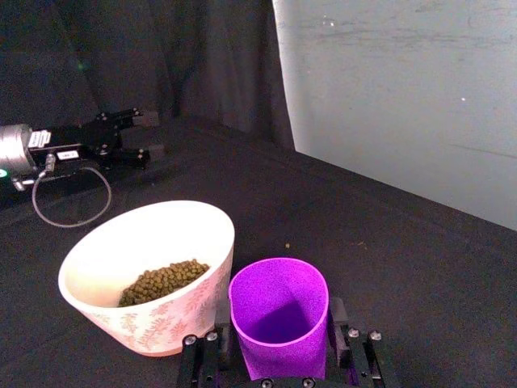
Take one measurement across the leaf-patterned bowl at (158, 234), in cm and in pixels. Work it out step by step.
True size ≈ 12.9 cm
Edge pixels: (108, 332), (205, 204)
Apparent size = sqrt((205 - 108)^2 + (332 - 204)^2) = 161 px
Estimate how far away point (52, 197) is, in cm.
52.1
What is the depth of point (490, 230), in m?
0.324
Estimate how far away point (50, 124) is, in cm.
74.5
